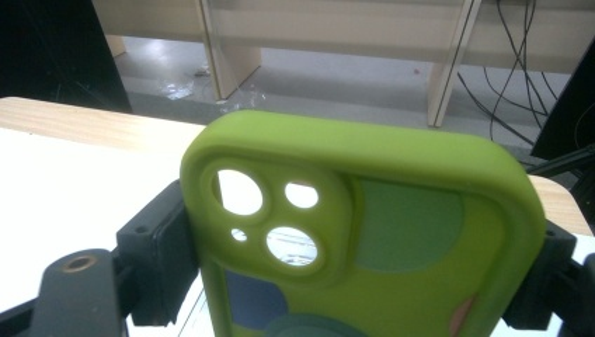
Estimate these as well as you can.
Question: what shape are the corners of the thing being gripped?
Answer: rounded

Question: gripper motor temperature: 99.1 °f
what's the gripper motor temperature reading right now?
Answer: the gripper motor is reading 99.1 °f.

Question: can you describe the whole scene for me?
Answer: a green phone case with colored patches on its back is held upright between two dark gripper fingers. below it is a white surface with a light wood edge. behind that there's a grey floor, some pale wooden panels and a few loose black cables.

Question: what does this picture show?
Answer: a gripper is holding up a green phone case over a white table with a wooden edge.

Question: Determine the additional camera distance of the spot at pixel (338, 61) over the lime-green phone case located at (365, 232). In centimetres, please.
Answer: Approximately 208.1 cm.

